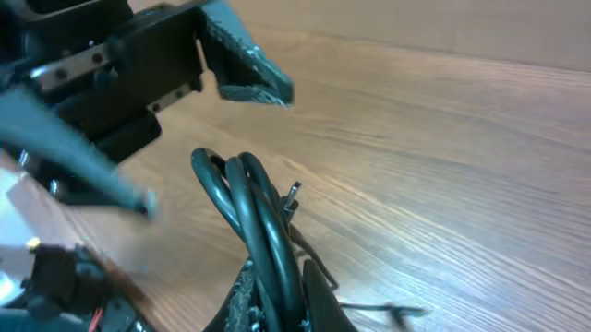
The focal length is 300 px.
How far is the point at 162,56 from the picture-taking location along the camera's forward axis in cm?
18.8

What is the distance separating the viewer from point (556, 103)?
50.4cm

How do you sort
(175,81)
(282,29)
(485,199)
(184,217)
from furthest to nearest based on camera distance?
(282,29) → (184,217) → (485,199) → (175,81)

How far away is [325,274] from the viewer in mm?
455

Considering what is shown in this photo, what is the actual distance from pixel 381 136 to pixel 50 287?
1.887 feet

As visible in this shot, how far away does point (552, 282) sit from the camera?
37.1 cm

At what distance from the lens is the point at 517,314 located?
36.3 centimetres

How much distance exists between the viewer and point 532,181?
1.461ft

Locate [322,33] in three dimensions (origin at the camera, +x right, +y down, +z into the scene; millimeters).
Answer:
(82, -357, 813)

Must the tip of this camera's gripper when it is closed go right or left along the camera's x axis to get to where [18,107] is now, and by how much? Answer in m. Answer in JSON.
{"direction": "left", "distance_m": 0.116}

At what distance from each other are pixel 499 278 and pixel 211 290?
42.2 centimetres

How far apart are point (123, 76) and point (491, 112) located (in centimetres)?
57.7

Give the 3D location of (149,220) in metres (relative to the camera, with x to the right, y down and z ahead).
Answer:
(-0.295, 0.116, 0.613)

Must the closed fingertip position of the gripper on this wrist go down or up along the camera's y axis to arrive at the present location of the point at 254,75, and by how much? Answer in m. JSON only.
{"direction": "up", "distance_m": 0.092}

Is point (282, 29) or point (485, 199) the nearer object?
point (485, 199)

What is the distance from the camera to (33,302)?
392 millimetres

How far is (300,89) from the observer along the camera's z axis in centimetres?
70.8

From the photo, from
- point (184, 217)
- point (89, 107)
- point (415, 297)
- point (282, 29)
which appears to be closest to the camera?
point (89, 107)

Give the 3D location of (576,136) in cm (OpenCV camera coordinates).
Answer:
(44.4, -4.3, 46.4)

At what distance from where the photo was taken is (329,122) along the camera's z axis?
0.626 m

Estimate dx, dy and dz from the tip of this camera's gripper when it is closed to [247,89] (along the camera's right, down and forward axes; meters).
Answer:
(-0.031, -0.086, 0.109)

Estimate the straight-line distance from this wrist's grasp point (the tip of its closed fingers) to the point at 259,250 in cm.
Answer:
2.5

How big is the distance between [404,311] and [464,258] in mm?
112

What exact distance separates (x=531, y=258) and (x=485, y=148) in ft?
0.607

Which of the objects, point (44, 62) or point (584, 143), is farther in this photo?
point (584, 143)

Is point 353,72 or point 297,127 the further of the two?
point 353,72

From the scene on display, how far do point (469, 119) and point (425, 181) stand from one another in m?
0.153
